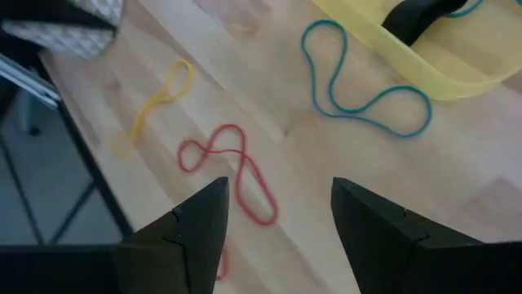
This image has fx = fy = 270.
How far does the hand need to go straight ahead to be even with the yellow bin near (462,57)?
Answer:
about 0.089 metres
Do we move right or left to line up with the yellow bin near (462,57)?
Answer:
right
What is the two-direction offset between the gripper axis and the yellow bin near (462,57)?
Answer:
right by 0.125 metres, up by 0.050 metres
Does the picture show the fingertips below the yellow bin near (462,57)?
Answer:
yes
